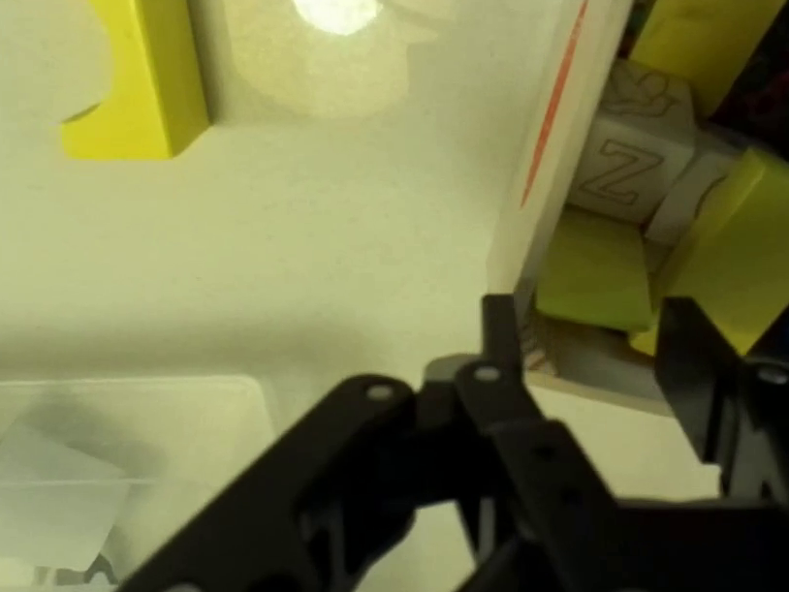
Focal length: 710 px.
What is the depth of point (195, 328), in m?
0.254
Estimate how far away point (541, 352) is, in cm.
17.9
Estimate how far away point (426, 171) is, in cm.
22.3
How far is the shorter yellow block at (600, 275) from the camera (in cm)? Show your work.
Physical size: about 3.0 cm
Edges: (590, 325), (613, 219)
Size in the image = sqrt((613 - 590)^2 + (325 - 219)^2) = 108 px
Distance from the camera = focal length * physical size / size in the image = 710 * 3.0 / 108 = 19.7 cm
